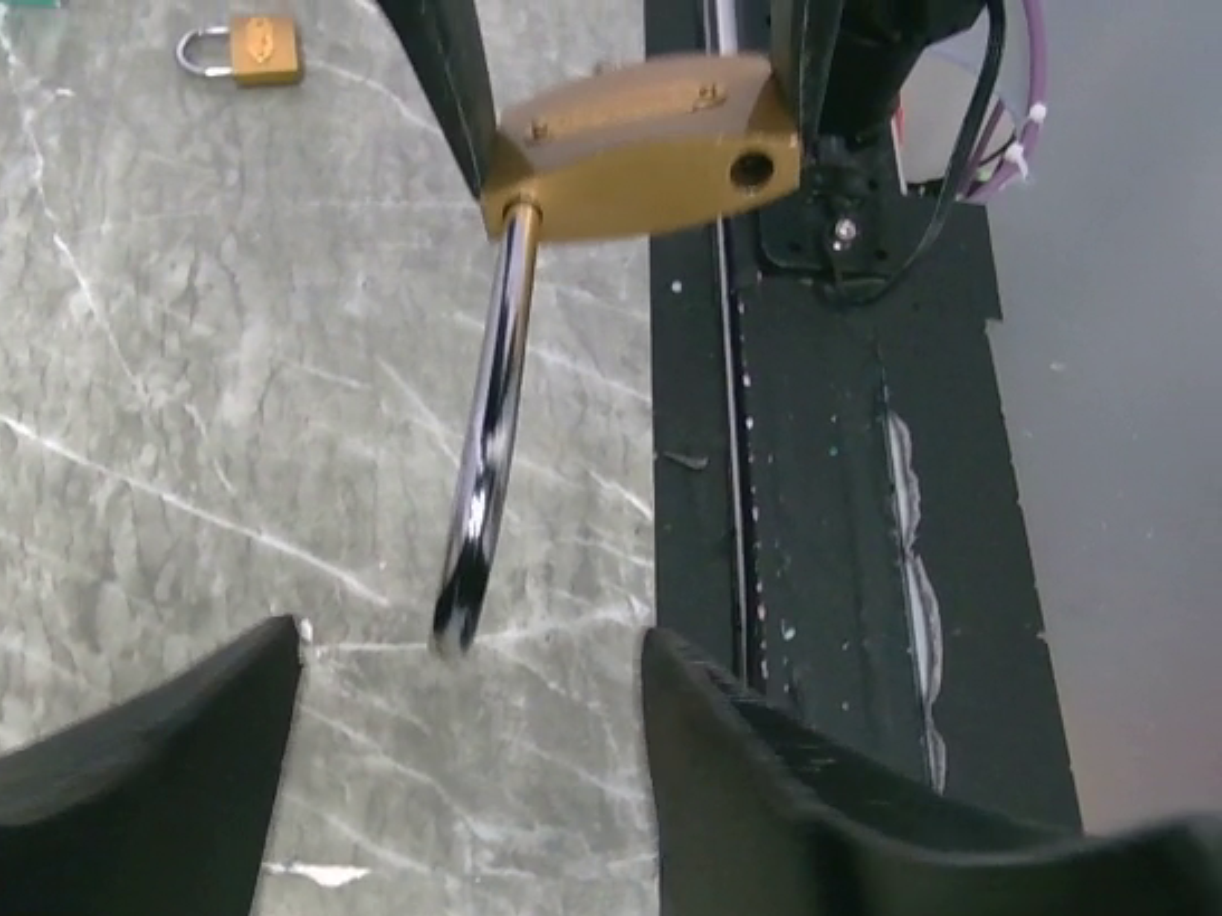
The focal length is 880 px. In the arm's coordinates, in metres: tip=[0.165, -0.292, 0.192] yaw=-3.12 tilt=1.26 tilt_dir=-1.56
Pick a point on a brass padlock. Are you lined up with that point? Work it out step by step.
Brass padlock: pixel (266, 56)
Where the gripper would land, going straight down: (469, 645)
Gap right in the image ≈ -0.105 m
Gap up in the image ≈ 0.324 m
Image right, in the arm's axes = (cos(yaw), sin(yaw)) = (cos(-3.12), sin(-3.12)) = (-1.000, -0.022)
Image up, in the arm's axes = (-sin(yaw), cos(yaw)) = (0.022, -1.000)
Move = gap right × image right + gap up × image up = -0.105 × (-1.000, -0.022) + 0.324 × (0.022, -1.000) = (0.112, -0.322) m
Target = tip + move = (0.165, -0.292) + (0.112, -0.322) = (0.277, -0.614) m
Distance to move = √(0.112² + (-0.322)²) = 0.341 m
Lined up (within 0.02 m)? 0.341 ≥ 0.02, so no
